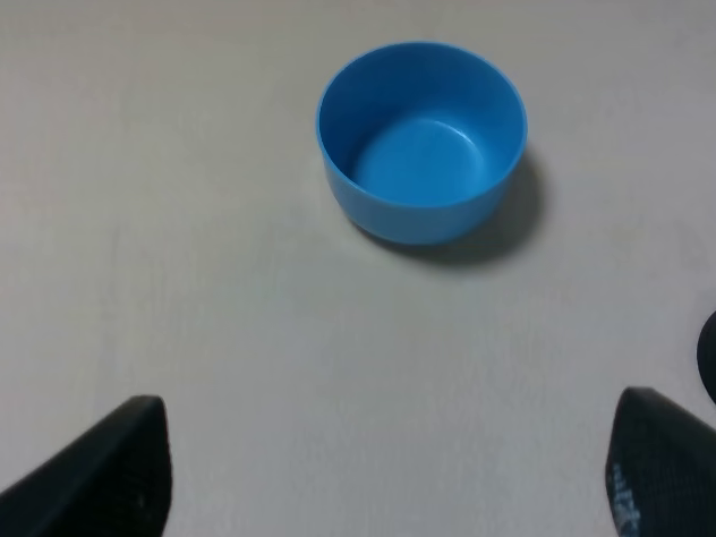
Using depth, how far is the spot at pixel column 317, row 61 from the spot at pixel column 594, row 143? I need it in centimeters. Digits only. 19.7
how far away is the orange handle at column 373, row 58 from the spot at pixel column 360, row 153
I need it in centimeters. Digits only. Not in frame
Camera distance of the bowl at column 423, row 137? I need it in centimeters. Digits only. 43.4
